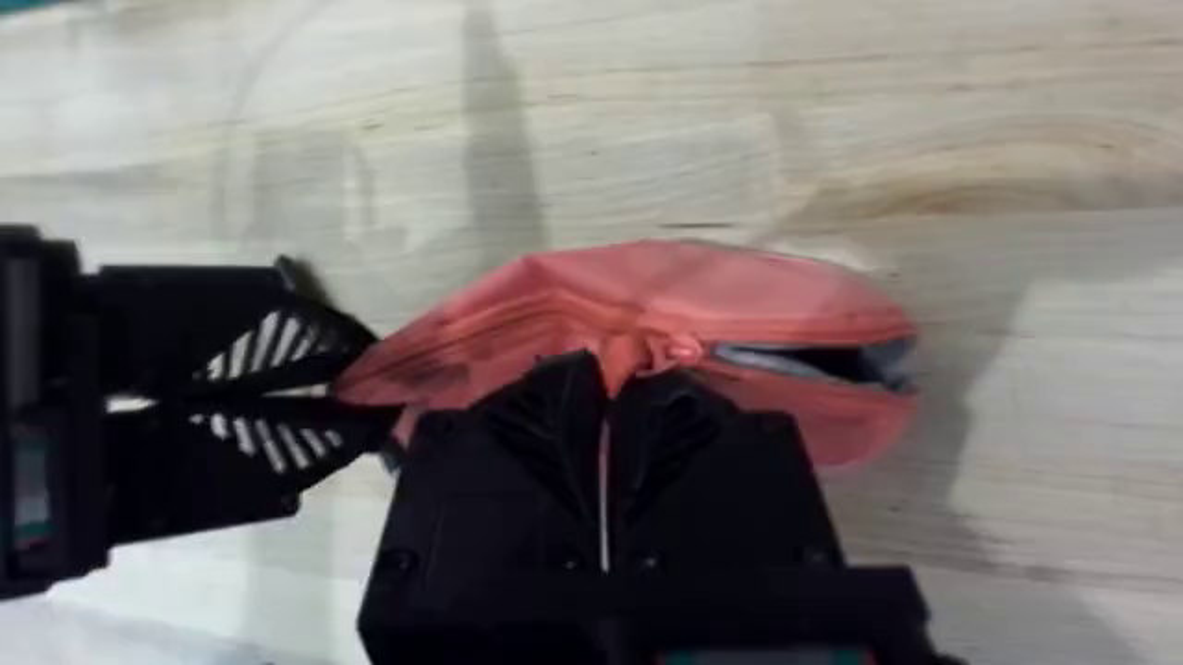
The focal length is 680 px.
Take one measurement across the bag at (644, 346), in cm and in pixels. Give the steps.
Actual size ≈ 18.1 cm
Edges: (402, 330), (900, 363)
Size in the image = √((900 - 402)² + (363 - 330)²) = 499 px
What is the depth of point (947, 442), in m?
0.26
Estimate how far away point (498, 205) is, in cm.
32.0
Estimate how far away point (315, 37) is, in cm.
35.2
